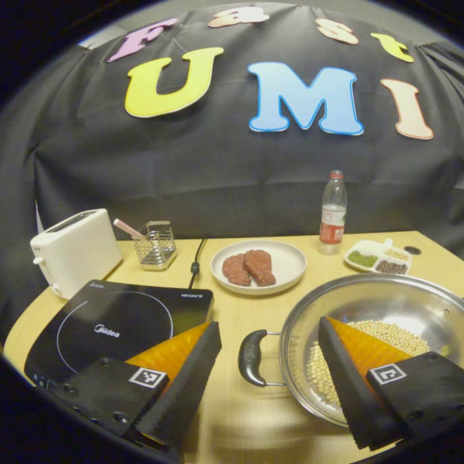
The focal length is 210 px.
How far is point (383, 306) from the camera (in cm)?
27.8
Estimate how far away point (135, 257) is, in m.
0.54
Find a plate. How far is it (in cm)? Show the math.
Pixel: (287, 256)
Endpoints: (211, 267), (305, 267)
Size in the image = 305 - 211 = 94 px
Real size ≈ 21.7 cm
Distance from the camera = focal length · real size / size in the image = 210 · 21.7 / 94 = 48.5 cm
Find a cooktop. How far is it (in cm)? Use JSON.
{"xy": [118, 318], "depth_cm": 22.9}
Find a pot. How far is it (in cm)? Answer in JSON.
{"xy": [402, 300], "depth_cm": 26.8}
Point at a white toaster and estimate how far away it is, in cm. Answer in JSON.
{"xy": [93, 258], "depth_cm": 37.0}
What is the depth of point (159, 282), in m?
0.43
